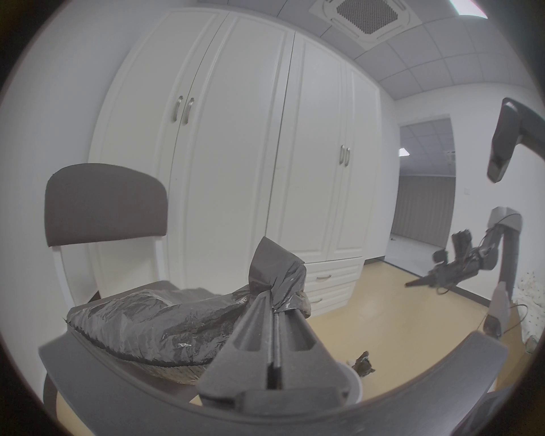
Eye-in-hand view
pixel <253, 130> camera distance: 53.6 cm
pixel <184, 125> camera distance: 43.7 cm
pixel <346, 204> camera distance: 79.6 cm
